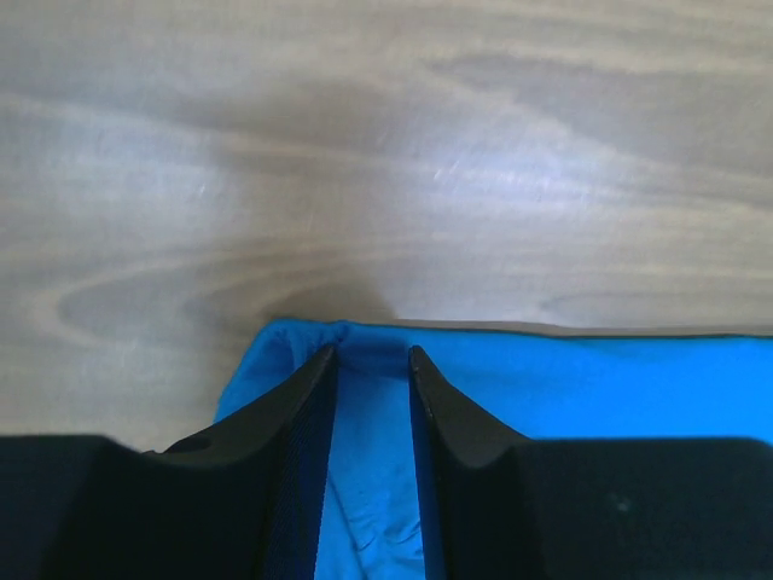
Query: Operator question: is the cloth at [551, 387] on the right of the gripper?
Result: Yes
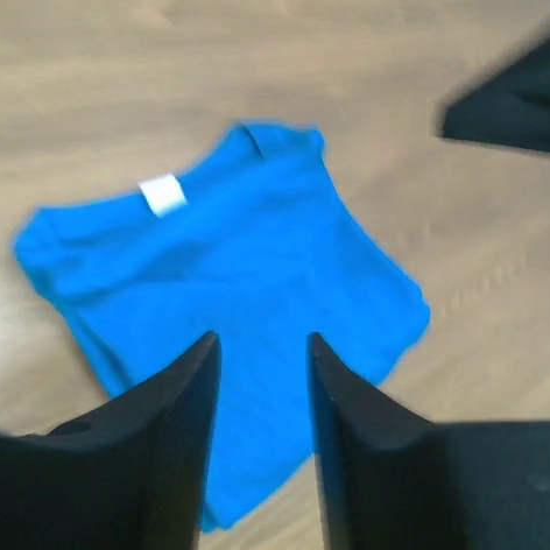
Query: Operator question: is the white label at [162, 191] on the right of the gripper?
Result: No
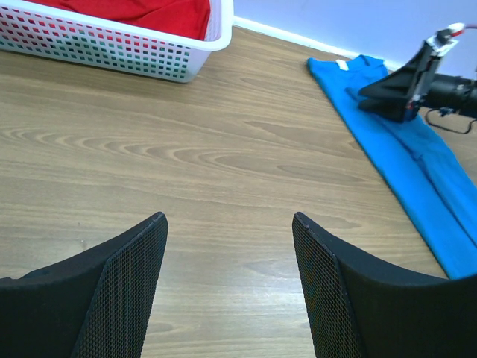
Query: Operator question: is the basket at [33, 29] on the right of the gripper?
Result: No
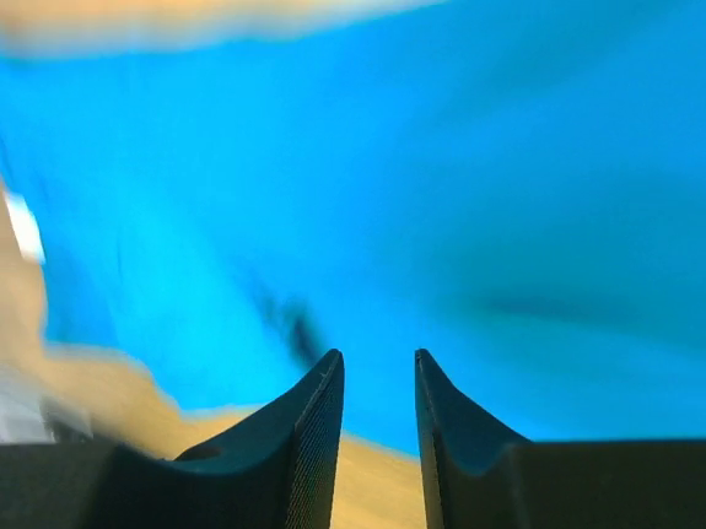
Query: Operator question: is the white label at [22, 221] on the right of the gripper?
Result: No
